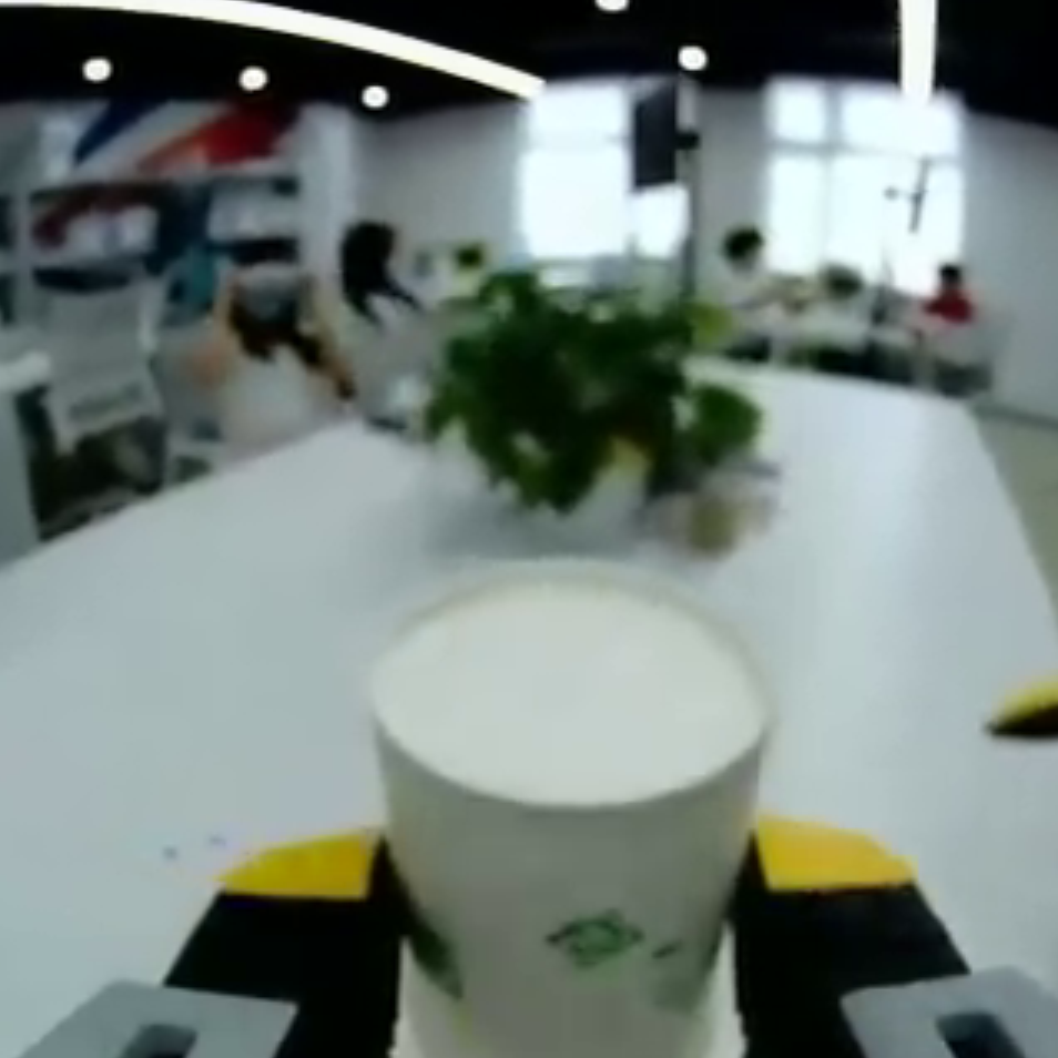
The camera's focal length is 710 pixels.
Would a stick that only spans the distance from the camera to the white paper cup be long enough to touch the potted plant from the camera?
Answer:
No.
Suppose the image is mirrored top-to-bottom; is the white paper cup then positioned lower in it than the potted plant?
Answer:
No.
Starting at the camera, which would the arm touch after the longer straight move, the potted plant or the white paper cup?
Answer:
The potted plant.
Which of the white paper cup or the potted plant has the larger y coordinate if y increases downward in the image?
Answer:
The white paper cup.
